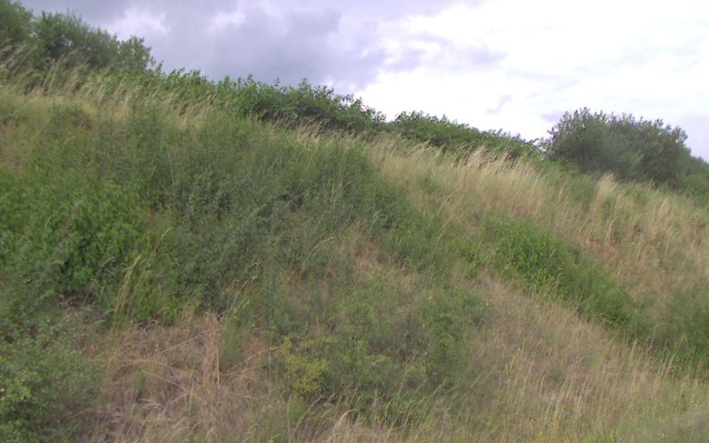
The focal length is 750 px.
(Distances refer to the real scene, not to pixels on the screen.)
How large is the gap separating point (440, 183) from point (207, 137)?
7098 mm

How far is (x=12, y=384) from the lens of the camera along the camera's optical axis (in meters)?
5.04

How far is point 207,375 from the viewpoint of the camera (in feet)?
23.3

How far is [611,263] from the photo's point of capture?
1700cm

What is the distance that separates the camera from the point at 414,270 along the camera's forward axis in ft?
37.1

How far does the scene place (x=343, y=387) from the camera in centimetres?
787

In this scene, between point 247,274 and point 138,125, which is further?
point 138,125

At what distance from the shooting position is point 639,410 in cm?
988

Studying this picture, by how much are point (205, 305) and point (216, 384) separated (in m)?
1.27

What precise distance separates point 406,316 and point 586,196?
13.2 meters

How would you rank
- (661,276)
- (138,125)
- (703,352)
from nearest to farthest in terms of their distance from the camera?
(138,125) → (703,352) → (661,276)

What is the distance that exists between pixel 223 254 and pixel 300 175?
12.8ft

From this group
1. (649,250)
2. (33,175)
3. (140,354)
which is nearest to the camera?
(140,354)

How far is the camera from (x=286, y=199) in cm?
1107

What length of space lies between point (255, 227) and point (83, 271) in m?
2.62

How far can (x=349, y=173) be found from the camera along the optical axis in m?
13.4

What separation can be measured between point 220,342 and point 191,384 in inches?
28.6

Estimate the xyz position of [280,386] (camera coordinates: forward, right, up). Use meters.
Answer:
(7.44, -0.74, -1.59)

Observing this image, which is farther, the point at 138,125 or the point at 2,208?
the point at 138,125

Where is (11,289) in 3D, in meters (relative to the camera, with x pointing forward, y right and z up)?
(6.35, -2.97, -0.56)

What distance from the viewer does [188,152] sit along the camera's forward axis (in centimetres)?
994

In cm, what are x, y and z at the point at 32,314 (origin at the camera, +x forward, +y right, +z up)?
(643, -282, -78)

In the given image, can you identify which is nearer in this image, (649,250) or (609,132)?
(649,250)
